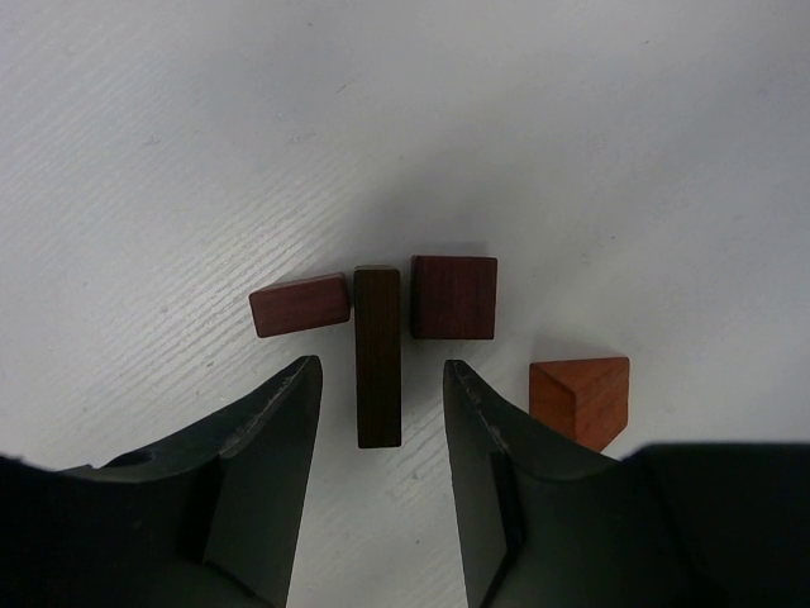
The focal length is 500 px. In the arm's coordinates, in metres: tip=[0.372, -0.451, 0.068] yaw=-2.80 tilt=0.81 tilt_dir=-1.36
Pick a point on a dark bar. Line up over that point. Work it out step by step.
Dark bar: at (376, 356)
Where the gripper would land: (379, 362)
Offset right in the picture ≈ -0.001 m
Offset up in the picture ≈ 0.001 m
Picture right, in the arm's axes = (cos(yaw), sin(yaw)) = (cos(-2.80), sin(-2.80)) = (-0.942, -0.335)
Picture up, in the arm's axes = (-sin(yaw), cos(yaw)) = (0.335, -0.942)
Move = offset right × picture right + offset up × picture up = -0.001 × (-0.942, -0.335) + 0.001 × (0.335, -0.942) = (0.001, -0.001) m
New position = tip + move = (0.372, -0.451) + (0.001, -0.001) = (0.373, -0.452) m
Distance to move = √(0.001² + (-0.001)²) = 0.001 m
Lined up already (within 0.02 m)? 0.001 < 0.02, so yes
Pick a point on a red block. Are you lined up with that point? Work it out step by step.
Red block: at (298, 307)
Where the gripper would land: (379, 362)
Offset right in the picture ≈ -0.026 m
Offset up in the picture ≈ 0.018 m
Picture right, in the arm's axes = (cos(yaw), sin(yaw)) = (cos(-2.80), sin(-2.80)) = (-0.942, -0.335)
Picture up, in the arm's axes = (-sin(yaw), cos(yaw)) = (0.335, -0.942)
Move = offset right × picture right + offset up × picture up = -0.026 × (-0.942, -0.335) + 0.018 × (0.335, -0.942) = (0.031, -0.008) m
New position = tip + move = (0.372, -0.451) + (0.031, -0.008) = (0.403, -0.459) m
Distance to move = √(0.031² + (-0.008)²) = 0.032 m
Lined up (within 0.02 m)? 0.032 ≥ 0.02, so no
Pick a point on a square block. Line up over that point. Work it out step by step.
Square block: at (453, 295)
Where the gripper would land: (379, 362)
Offset right in the picture ≈ 0.027 m
Offset up in the picture ≈ 0.020 m
Picture right, in the arm's axes = (cos(yaw), sin(yaw)) = (cos(-2.80), sin(-2.80)) = (-0.942, -0.335)
Picture up, in the arm's axes = (-sin(yaw), cos(yaw)) = (0.335, -0.942)
Move = offset right × picture right + offset up × picture up = 0.027 × (-0.942, -0.335) + 0.020 × (0.335, -0.942) = (-0.019, -0.028) m
New position = tip + move = (0.372, -0.451) + (-0.019, -0.028) = (0.353, -0.479) m
Distance to move = √((-0.019)² + (-0.028)²) = 0.034 m
Lined up already (within 0.02 m)? 0.034 ≥ 0.02, so no
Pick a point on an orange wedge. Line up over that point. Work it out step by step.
Orange wedge: at (581, 398)
Where the gripper would land: (379, 362)
Offset right in the picture ≈ 0.065 m
Offset up in the picture ≈ -0.011 m
Picture right, in the arm's axes = (cos(yaw), sin(yaw)) = (cos(-2.80), sin(-2.80)) = (-0.942, -0.335)
Picture up, in the arm's axes = (-sin(yaw), cos(yaw)) = (0.335, -0.942)
Move = offset right × picture right + offset up × picture up = 0.065 × (-0.942, -0.335) + (-0.011) × (0.335, -0.942) = (-0.065, -0.011) m
New position = tip + move = (0.372, -0.451) + (-0.065, -0.011) = (0.307, -0.462) m
Distance to move = √((-0.065)² + (-0.011)²) = 0.066 m
Lined up already (within 0.02 m)? 0.066 ≥ 0.02, so no
